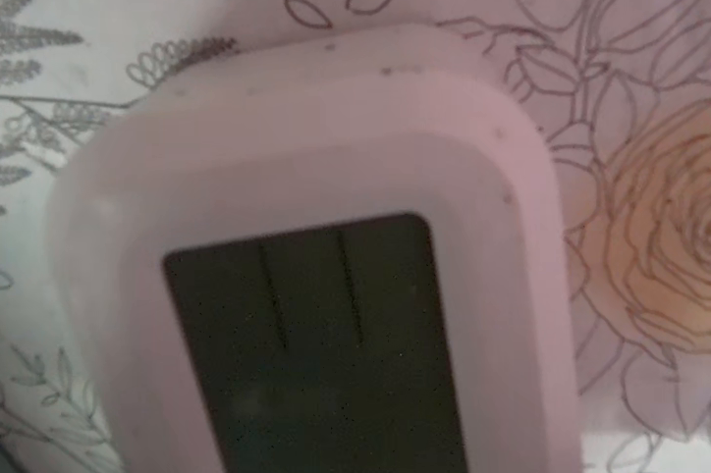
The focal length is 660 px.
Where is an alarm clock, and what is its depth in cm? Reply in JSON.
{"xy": [307, 255], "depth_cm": 7.0}
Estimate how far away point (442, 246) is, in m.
0.069
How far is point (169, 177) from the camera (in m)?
0.068
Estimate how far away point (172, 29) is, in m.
0.093
